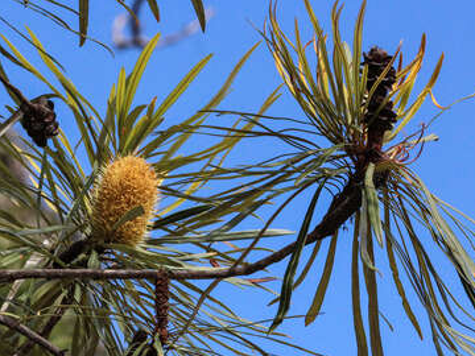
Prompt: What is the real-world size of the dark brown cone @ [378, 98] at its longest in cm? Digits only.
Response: 10.1

